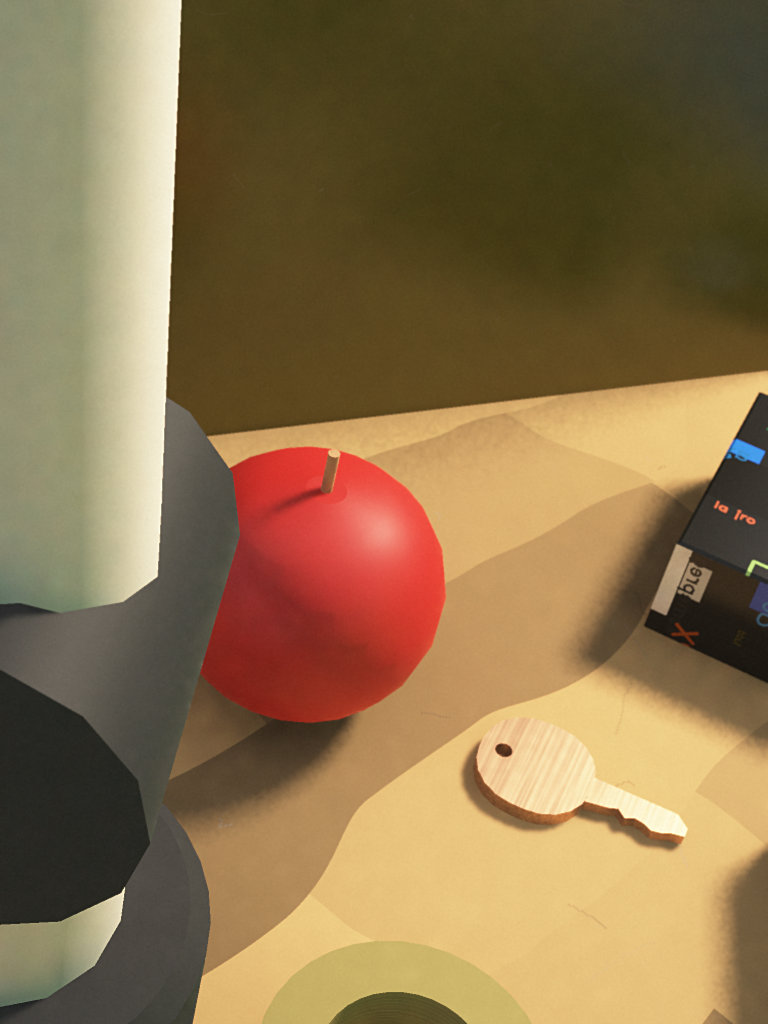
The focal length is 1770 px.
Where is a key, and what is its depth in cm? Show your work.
Pixel: (558, 780)
Opposite edges: (480, 744), (679, 843)
Size in the image = sqrt((679 - 480)^2 + (843 - 744)^2) = 222 px
Physical size ≈ 4.8 cm
Distance = focal length * physical size / size in the image = 1770 * 4.8 / 222 = 38.3 cm
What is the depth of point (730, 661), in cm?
43.1
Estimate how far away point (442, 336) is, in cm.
46.7
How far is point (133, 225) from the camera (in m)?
0.201
